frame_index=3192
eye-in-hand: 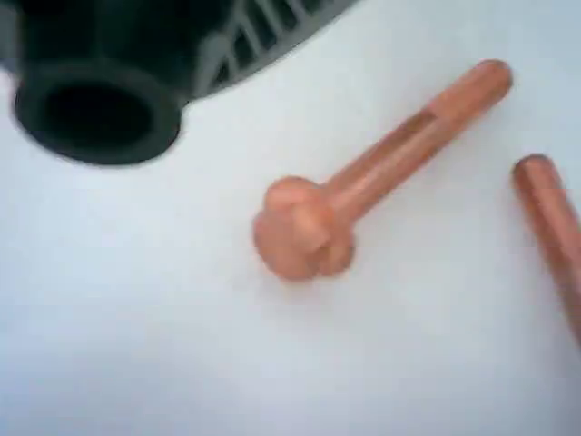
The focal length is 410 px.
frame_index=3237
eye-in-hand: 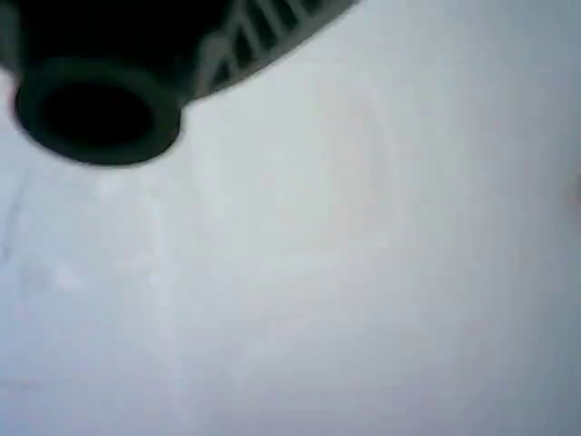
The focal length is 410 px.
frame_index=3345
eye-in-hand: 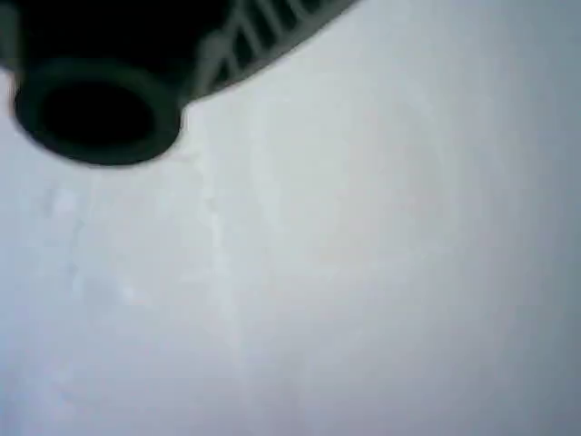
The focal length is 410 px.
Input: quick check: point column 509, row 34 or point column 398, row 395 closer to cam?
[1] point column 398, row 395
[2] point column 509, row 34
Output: 2
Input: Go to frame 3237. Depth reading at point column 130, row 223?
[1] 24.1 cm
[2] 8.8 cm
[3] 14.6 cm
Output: 1
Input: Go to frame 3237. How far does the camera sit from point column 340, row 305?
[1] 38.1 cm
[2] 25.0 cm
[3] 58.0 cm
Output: 2
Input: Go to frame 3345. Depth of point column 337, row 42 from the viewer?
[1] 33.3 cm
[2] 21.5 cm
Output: 2
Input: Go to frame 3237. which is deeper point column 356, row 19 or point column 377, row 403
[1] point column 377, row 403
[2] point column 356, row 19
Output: 1
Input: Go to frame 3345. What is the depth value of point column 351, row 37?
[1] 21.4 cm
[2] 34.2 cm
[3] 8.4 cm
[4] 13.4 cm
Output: 1
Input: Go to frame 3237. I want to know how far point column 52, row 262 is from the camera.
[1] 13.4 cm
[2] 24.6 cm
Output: 2
